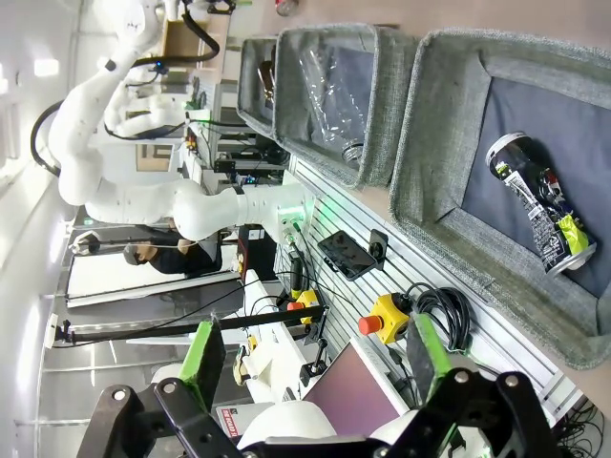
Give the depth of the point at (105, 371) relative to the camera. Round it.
Around 2.9 m.
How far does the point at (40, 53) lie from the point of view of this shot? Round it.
Around 2.7 m.
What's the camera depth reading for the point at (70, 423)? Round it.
Around 2.4 m.
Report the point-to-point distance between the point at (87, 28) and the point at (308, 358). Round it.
Around 4.7 m.
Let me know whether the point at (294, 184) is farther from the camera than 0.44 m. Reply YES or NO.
YES.
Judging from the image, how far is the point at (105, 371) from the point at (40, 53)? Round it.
Around 3.5 m.
